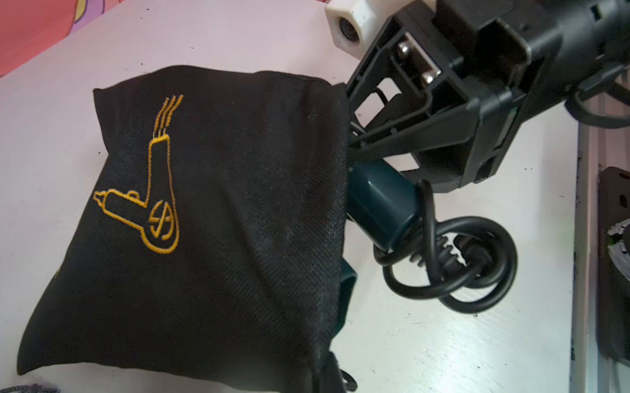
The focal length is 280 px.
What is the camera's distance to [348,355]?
0.218 m

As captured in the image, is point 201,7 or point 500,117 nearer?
point 500,117

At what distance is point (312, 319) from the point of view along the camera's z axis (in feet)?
0.289

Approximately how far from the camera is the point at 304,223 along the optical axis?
0.343ft

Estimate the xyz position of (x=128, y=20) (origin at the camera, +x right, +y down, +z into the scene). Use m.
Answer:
(-0.297, -0.261, 0.460)

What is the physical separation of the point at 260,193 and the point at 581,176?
1.262ft

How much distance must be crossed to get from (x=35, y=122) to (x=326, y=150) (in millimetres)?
413

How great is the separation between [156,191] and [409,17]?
0.162 meters

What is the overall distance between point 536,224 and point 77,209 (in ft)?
1.520

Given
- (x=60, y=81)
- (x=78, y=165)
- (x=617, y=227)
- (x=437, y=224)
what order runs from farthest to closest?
(x=60, y=81), (x=78, y=165), (x=617, y=227), (x=437, y=224)

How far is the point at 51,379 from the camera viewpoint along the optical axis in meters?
0.206

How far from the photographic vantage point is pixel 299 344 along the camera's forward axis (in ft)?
0.290

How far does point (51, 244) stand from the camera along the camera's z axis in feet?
0.863

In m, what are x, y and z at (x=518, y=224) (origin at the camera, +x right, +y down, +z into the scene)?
(0.206, 0.028, 0.284)

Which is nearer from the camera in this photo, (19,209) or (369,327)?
(369,327)

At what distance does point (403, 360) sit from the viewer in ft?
0.714

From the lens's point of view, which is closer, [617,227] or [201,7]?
[617,227]

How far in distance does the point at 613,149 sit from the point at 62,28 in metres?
0.782

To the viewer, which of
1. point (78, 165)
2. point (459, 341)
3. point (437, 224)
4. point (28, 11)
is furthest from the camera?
point (28, 11)

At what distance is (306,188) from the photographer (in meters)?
0.113

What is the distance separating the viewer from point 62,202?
0.941 ft

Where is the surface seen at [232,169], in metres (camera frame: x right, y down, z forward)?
(-0.040, -0.012, 0.138)

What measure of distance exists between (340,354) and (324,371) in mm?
156
